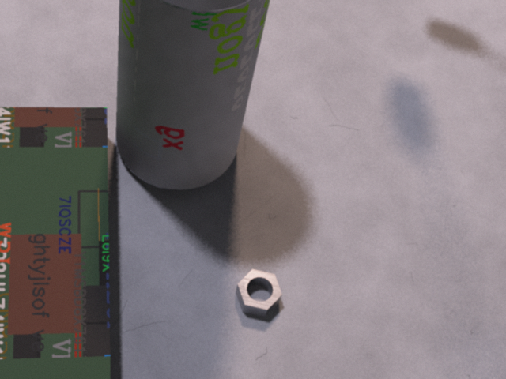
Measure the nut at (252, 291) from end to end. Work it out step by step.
Physical size ≈ 1.8 cm
Edge pixels: (236, 287), (280, 298)
Size in the image = √((280 − 236)² + (298 − 287)²) = 45 px
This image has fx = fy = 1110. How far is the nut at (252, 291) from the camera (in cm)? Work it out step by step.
Distance = focal length × physical size / size in the image = 1110 × 1.8 / 45 = 44.4 cm
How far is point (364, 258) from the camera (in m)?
0.47
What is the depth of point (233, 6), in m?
0.36
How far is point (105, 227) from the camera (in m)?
0.43
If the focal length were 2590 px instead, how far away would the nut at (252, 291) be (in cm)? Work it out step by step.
Distance = focal length × physical size / size in the image = 2590 × 1.8 / 45 = 103.6 cm
